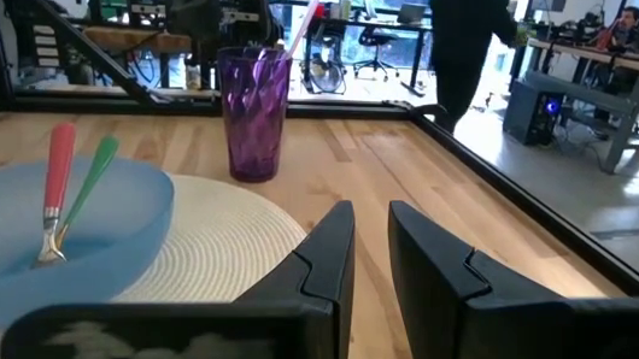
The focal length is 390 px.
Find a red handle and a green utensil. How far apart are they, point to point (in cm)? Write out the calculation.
Red handle: at (63, 134), depth ≈ 31.0 cm
Green utensil: at (109, 143), depth ≈ 37.0 cm
Offset in the image plane ≈ 0.6 cm
Depth offset = 37.0 - 31.0 = 6.0 cm
Total distance = √(offset in the image plane² + depth offset²) = √(0.6² + 6.0²) = 6.0 cm
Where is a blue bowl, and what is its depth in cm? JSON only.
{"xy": [141, 204], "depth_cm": 35.6}
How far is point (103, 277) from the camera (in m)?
0.254
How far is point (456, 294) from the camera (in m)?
0.065
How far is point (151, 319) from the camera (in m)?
0.034
